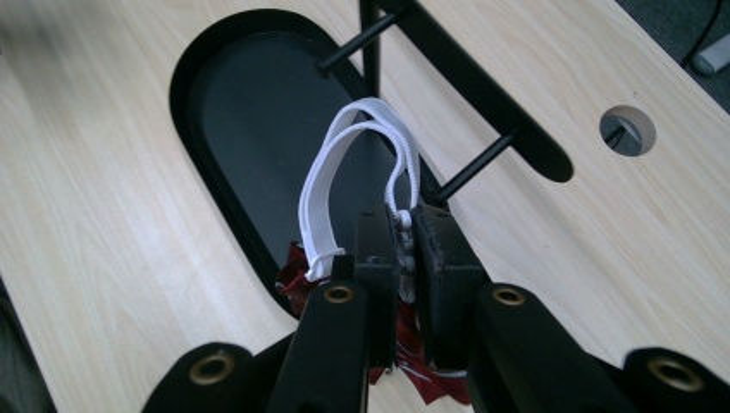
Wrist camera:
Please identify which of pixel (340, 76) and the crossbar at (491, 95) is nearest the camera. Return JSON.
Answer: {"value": "crossbar at (491, 95)"}
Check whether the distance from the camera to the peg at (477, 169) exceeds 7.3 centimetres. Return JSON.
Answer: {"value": true}
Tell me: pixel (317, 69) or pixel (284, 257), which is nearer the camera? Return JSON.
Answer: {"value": "pixel (317, 69)"}
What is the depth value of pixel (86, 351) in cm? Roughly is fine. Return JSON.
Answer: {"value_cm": 29}
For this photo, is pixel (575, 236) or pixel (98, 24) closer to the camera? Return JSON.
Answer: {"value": "pixel (575, 236)"}
